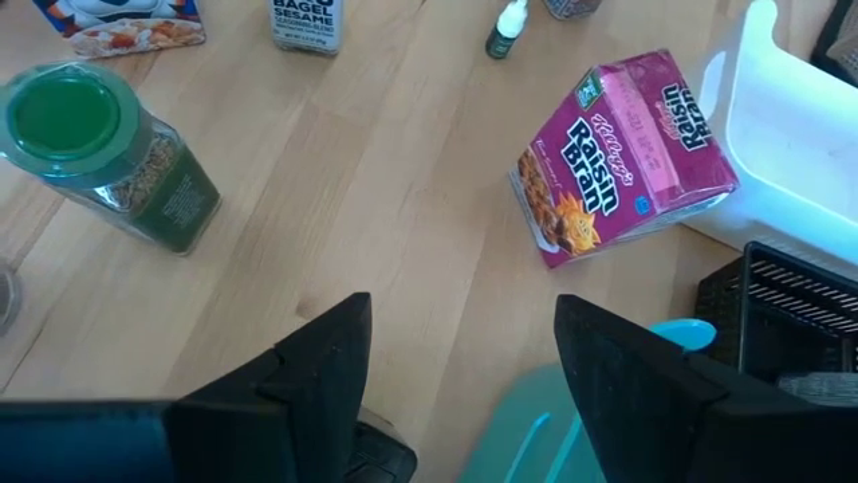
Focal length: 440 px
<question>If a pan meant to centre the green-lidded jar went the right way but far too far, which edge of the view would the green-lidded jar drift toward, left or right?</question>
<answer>right</answer>
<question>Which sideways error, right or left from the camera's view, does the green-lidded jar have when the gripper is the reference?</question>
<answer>left</answer>
